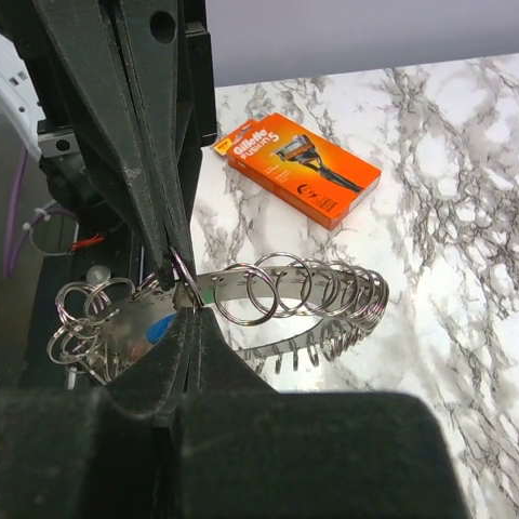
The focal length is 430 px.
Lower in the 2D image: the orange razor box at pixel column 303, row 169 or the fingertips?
the fingertips

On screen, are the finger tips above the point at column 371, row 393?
yes

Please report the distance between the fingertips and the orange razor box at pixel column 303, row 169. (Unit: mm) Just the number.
433

